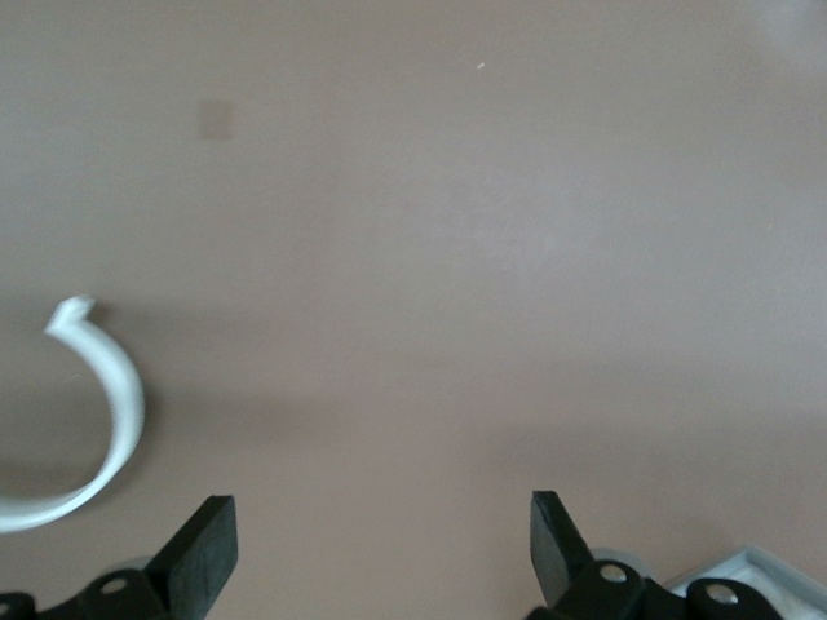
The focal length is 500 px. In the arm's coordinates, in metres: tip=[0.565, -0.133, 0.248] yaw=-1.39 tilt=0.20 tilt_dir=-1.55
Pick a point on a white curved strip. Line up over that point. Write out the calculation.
White curved strip: at (70, 328)
Where the gripper would land: (344, 355)
Offset right in the image ≈ -0.195 m
Offset up in the image ≈ 0.035 m
Image right, in the arm's axes = (cos(yaw), sin(yaw)) = (cos(-1.39), sin(-1.39)) = (0.180, -0.984)
Image up, in the arm's axes = (-sin(yaw), cos(yaw)) = (0.984, 0.180)
Move = offset right × image right + offset up × image up = -0.195 × (0.180, -0.984) + 0.035 × (0.984, 0.180) = (-0.001, 0.198) m
Goal = tip + move = (0.565, -0.133) + (-0.001, 0.198) = (0.564, 0.065) m
Length of the move = √((-0.001)² + 0.198²) = 0.198 m
Already lined up (within 0.02 m)? 0.198 ≥ 0.02, so no
